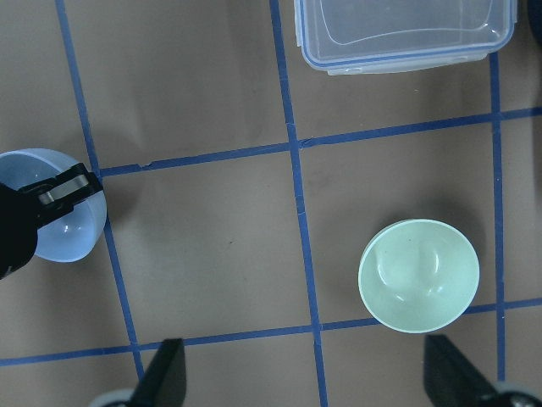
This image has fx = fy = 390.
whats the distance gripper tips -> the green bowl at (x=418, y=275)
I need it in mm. around 374 mm
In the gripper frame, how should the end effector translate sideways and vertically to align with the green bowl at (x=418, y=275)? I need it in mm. 169 mm right; 69 mm down
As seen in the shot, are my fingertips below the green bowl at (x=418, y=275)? yes
